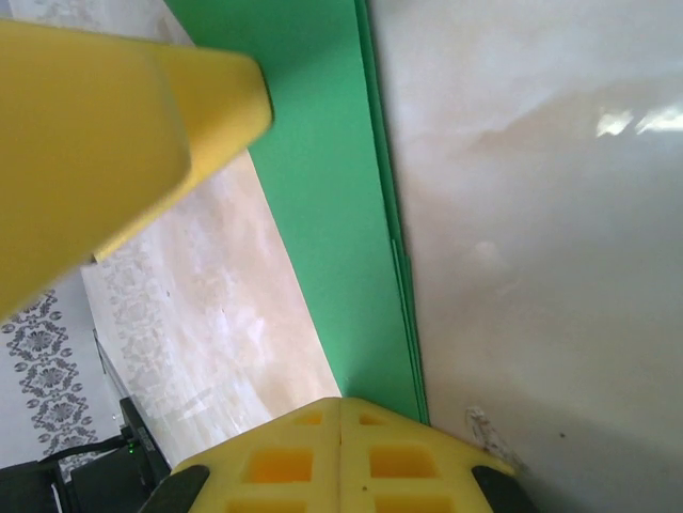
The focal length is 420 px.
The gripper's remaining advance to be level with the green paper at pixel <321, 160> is 0.01 meters.
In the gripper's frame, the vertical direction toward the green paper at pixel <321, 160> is up.
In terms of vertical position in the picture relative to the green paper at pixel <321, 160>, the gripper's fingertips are further down.
